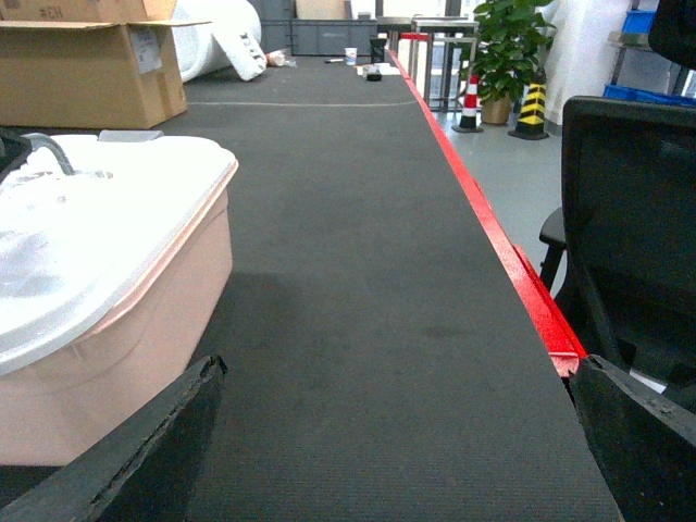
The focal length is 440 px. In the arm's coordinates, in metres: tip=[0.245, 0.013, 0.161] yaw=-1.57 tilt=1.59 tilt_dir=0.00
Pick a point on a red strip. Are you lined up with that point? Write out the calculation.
Red strip: at (557, 334)
Spot straight below the gripper: below the picture
Offset right in the picture ≈ 0.192 m
Offset up in the picture ≈ 0.287 m
Picture right, in the arm's axes = (cos(yaw), sin(yaw)) = (cos(-1.57), sin(-1.57)) = (0.001, -1.000)
Picture up, in the arm's axes = (-sin(yaw), cos(yaw)) = (1.000, 0.001)
Move = offset right × picture right + offset up × picture up = 0.192 × (0.001, -1.000) + 0.287 × (1.000, 0.001) = (0.287, -0.192) m
Goal = tip + move = (0.245, 0.013) + (0.287, -0.192) = (0.532, -0.179) m
Length of the move = √(0.287² + (-0.192)²) = 0.345 m
Lined up (within 0.02 m)? 0.345 ≥ 0.02, so no
